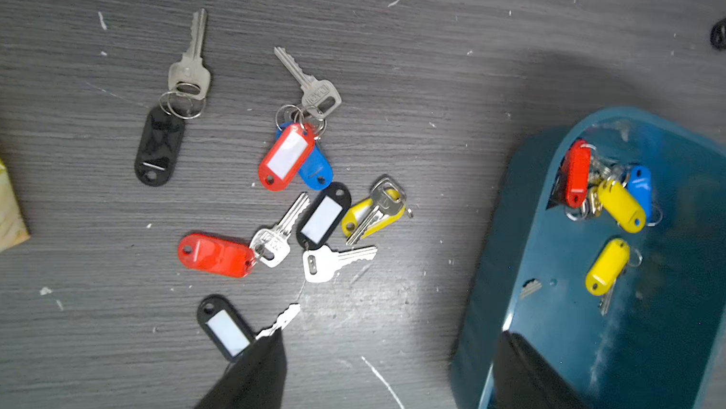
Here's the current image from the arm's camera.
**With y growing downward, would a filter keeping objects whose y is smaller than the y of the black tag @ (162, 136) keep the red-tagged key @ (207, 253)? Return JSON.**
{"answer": "no"}

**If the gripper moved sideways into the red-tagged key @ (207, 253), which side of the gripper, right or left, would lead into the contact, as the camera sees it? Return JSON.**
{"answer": "left"}

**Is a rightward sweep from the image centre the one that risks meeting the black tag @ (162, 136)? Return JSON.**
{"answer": "no"}

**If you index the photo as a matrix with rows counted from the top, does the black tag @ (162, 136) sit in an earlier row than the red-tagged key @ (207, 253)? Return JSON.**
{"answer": "yes"}

